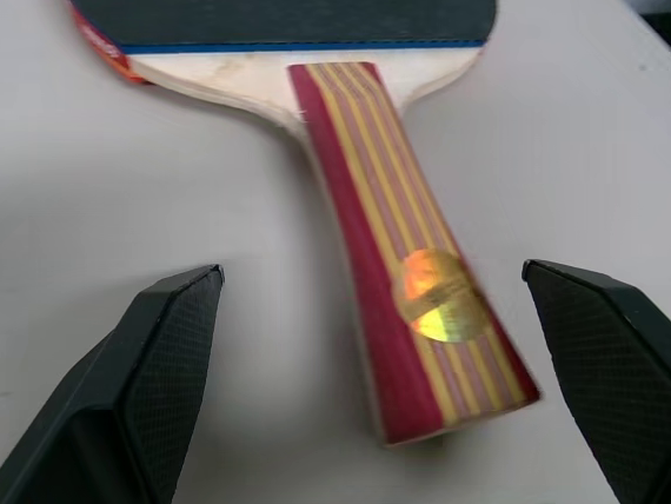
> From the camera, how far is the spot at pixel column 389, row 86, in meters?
0.148 m or so.
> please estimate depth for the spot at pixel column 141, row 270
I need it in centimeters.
Somewhere near 11.2 cm.
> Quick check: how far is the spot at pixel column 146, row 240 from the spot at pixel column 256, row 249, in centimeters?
It comes to 2.8 cm.
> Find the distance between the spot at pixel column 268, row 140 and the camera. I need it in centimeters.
The spot at pixel column 268, row 140 sits about 13.7 cm away.
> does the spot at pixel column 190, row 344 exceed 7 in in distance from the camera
no
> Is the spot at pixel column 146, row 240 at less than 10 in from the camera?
yes
